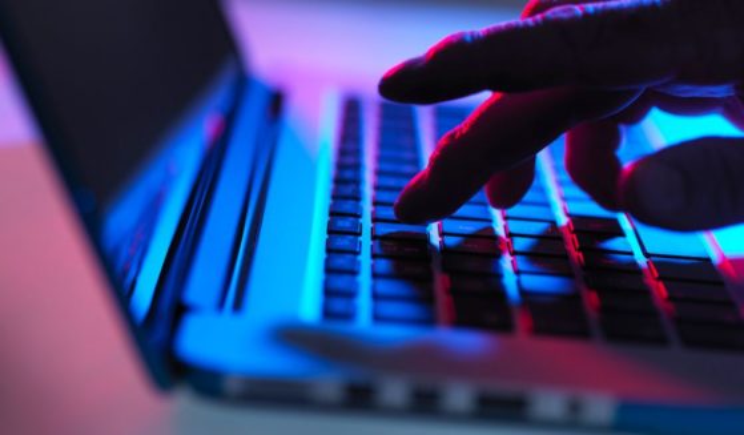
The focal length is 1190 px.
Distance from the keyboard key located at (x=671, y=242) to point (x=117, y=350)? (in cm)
11.3 cm

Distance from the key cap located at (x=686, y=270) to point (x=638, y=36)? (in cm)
4.8 cm

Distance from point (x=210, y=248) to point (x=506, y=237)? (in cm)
6.0 cm

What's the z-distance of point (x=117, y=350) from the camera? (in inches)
9.0 in

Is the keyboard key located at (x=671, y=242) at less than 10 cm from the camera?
no

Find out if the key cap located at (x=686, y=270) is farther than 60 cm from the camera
no

